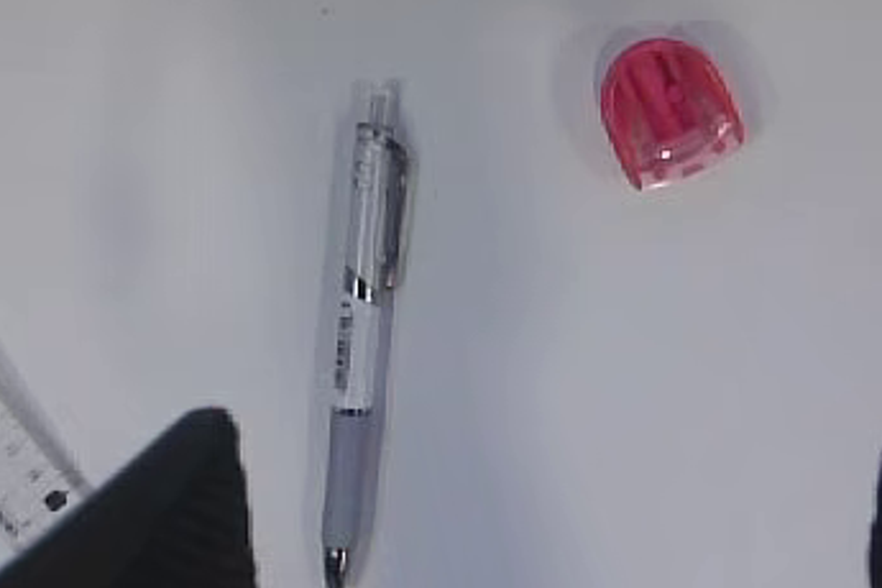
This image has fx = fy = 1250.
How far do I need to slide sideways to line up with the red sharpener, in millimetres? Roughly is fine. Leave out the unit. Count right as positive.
38
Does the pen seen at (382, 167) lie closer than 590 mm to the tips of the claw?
yep
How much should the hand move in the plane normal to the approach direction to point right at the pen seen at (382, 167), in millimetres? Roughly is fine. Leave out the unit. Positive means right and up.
[-46, -77]
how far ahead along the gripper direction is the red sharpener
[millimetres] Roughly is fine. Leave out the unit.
233
